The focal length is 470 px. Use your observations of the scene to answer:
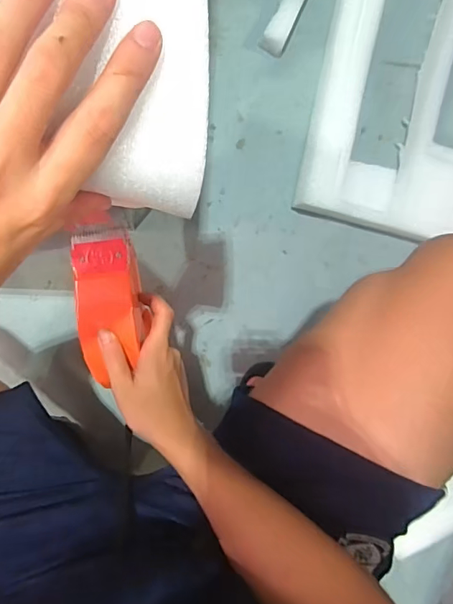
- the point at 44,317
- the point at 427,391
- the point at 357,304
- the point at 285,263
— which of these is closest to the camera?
the point at 427,391

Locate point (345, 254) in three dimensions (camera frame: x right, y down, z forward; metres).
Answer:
(0.200, -0.084, 0.825)

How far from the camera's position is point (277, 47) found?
753 millimetres

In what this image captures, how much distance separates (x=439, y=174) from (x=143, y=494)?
2.184 ft

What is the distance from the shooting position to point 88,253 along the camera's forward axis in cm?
45.6

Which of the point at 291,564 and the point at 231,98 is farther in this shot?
the point at 231,98

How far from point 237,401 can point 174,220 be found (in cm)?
34.1

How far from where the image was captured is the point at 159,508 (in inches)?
18.56

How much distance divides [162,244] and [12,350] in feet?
0.98

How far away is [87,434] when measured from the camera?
762 millimetres

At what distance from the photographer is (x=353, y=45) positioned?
74.6 cm

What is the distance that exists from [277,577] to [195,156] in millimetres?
338

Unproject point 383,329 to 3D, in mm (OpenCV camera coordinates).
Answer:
(146, 24, 466)

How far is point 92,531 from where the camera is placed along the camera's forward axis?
1.440 ft

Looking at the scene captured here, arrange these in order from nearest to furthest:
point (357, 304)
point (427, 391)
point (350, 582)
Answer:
point (350, 582)
point (427, 391)
point (357, 304)

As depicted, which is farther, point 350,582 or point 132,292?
point 132,292

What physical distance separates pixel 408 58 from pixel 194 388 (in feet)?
2.17

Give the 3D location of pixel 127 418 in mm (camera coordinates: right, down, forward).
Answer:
(-95, 109, 441)

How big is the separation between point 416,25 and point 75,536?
909 millimetres

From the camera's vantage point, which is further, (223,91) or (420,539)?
(420,539)

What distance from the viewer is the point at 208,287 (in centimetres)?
78.5

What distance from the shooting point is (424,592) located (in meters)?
0.86

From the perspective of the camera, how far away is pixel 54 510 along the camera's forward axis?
0.45 meters
